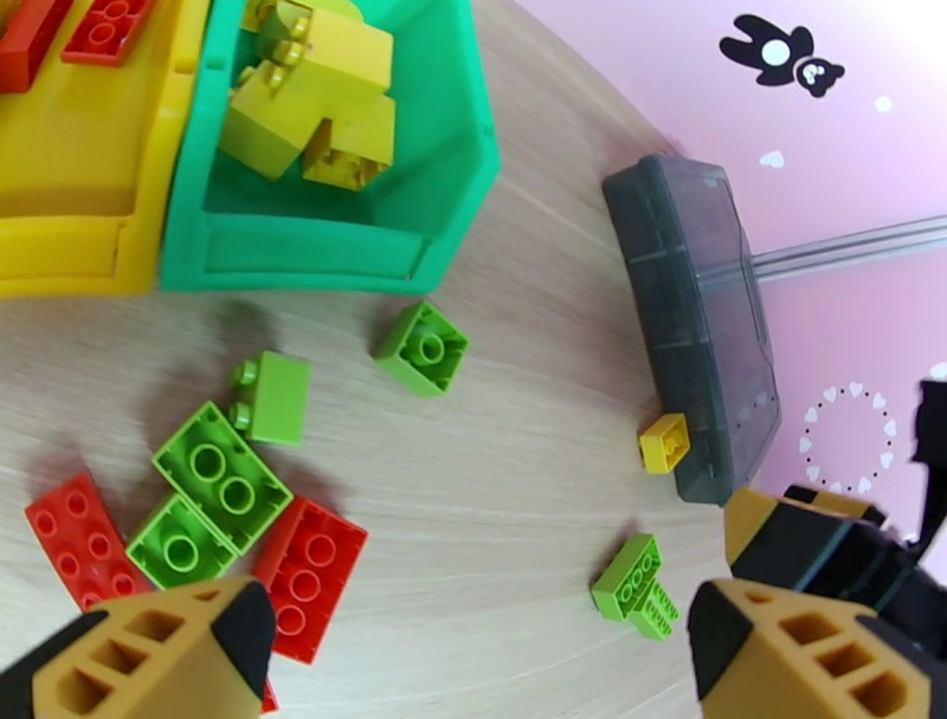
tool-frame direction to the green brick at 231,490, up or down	Down
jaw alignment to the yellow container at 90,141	Left: 164 mm; up: 105 mm
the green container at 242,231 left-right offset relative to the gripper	Left: 80 mm
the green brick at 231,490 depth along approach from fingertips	66 mm
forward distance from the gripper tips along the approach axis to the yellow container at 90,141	109 mm
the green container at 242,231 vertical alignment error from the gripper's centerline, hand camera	Up: 57 mm
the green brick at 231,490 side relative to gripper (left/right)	Left
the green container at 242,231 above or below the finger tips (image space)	Above
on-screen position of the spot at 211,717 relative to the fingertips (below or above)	Below
